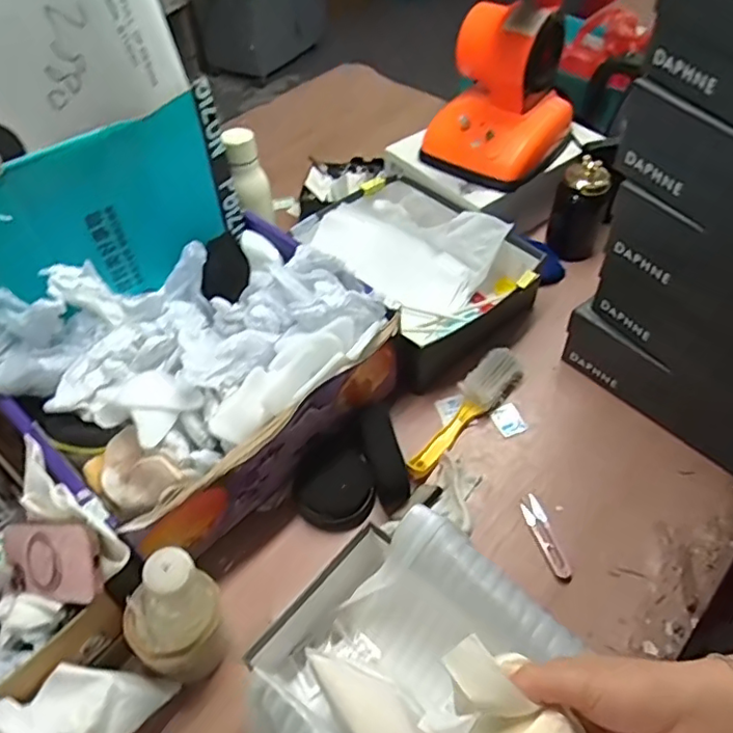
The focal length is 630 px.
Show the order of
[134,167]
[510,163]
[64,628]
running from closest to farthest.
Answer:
[64,628] < [134,167] < [510,163]

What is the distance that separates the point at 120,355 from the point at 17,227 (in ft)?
0.542

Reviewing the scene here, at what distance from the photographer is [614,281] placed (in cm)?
74.2

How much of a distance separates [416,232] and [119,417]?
0.489 meters

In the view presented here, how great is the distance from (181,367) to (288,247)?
0.802ft

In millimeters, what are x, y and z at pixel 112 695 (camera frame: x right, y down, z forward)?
(-229, 296, 568)

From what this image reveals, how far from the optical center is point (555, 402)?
0.824m

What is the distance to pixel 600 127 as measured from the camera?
1013 mm

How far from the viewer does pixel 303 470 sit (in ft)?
2.411

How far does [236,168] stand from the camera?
848mm

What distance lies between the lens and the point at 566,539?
2.325ft

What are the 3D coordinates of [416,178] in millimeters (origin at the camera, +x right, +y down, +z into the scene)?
(80, -300, 1005)

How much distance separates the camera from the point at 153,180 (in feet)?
2.392

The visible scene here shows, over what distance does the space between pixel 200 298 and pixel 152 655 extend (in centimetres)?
38.1

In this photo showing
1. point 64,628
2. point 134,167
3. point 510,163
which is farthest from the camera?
point 510,163

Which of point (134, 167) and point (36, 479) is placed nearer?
point (36, 479)

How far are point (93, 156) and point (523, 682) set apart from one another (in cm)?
63.0

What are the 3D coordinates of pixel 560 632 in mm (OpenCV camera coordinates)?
(172, 236, 559)

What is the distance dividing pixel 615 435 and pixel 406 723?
43.7 centimetres

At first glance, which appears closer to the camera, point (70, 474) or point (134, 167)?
point (70, 474)

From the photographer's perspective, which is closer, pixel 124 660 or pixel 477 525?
pixel 124 660

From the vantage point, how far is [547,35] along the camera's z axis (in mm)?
848

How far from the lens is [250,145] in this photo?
2.740 ft
